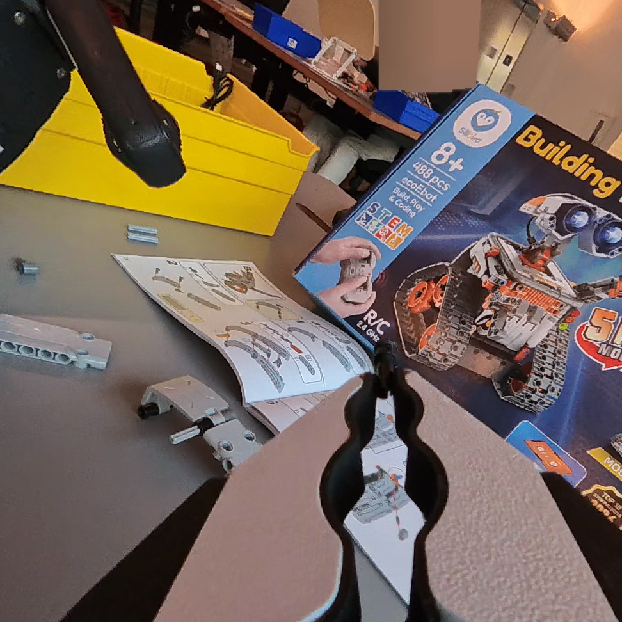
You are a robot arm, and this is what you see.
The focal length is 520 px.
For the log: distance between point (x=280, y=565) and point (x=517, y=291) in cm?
32.8 centimeters.
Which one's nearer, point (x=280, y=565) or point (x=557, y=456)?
Point (x=280, y=565).
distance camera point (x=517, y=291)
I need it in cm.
35.9 centimeters.
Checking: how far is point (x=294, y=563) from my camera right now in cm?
7.3 centimeters.
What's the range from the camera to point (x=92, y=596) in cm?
7.2 centimeters.
